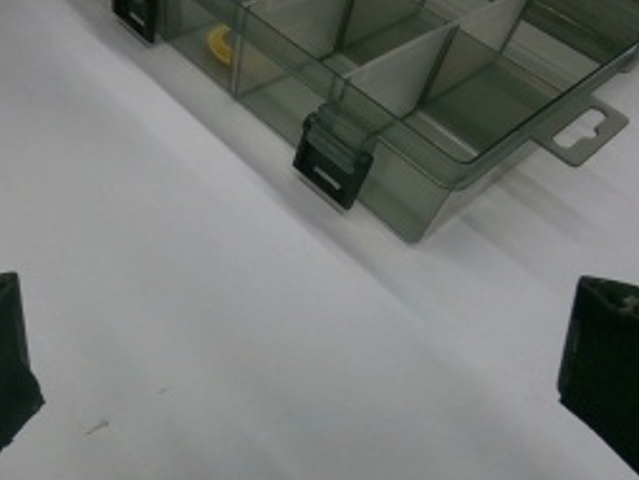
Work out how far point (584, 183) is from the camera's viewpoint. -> 242 millimeters
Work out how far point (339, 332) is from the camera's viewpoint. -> 170 millimeters
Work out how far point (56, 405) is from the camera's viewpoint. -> 136 millimeters
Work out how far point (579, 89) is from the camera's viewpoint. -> 210 millimeters
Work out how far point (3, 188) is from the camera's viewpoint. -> 173 millimeters
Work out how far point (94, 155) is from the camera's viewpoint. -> 191 millimeters
